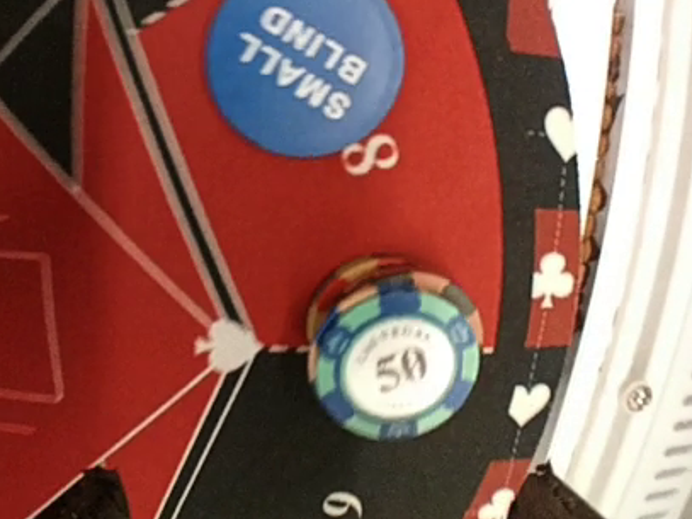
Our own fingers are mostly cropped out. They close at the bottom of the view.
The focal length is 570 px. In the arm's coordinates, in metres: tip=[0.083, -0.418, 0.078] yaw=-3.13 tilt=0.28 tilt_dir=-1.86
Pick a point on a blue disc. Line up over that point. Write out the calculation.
Blue disc: pixel (305, 53)
Where the gripper would land: (304, 364)
Error right in the picture ≈ 0.001 m
Error up in the picture ≈ 0.083 m
Picture right, in the arm's axes = (cos(yaw), sin(yaw)) = (cos(-3.13), sin(-3.13)) = (-1.000, -0.012)
Picture up, in the arm's axes = (-sin(yaw), cos(yaw)) = (0.012, -1.000)
Move = error right · picture right + error up · picture up = 0.001 · (-1.000, -0.012) + 0.083 · (0.012, -1.000) = (0.000, -0.083) m
Goal = tip + move = (0.083, -0.418) + (0.000, -0.083) = (0.083, -0.501) m
Length of the move = √(0.000² + (-0.083)²) = 0.083 m
Lined up already (within 0.02 m)? 0.083 ≥ 0.02, so no
